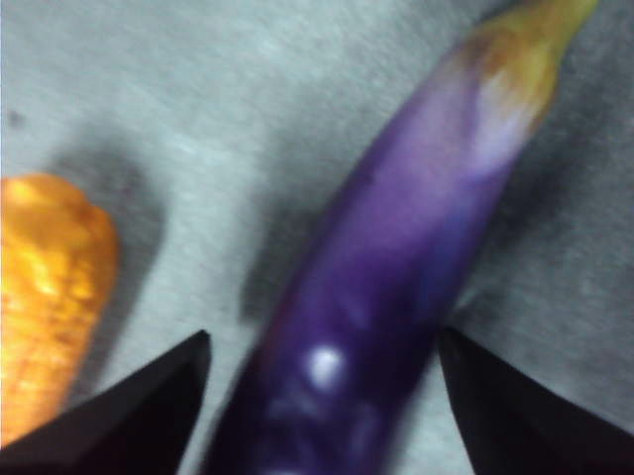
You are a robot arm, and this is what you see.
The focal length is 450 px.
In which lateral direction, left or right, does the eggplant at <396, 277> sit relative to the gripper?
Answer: right
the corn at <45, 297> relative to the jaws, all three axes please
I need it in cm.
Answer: left 8, up 1 and forward 0
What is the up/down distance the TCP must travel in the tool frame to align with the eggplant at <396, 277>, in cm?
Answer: up 3
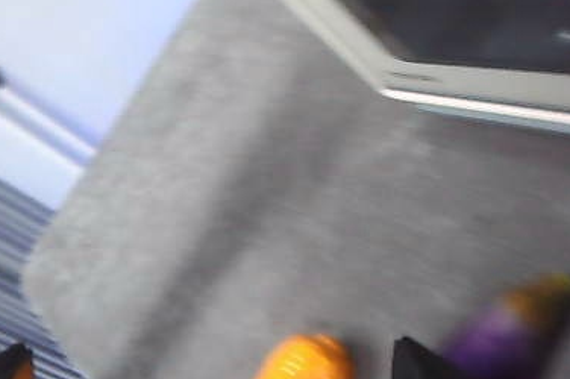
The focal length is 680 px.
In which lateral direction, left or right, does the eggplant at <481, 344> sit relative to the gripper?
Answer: right
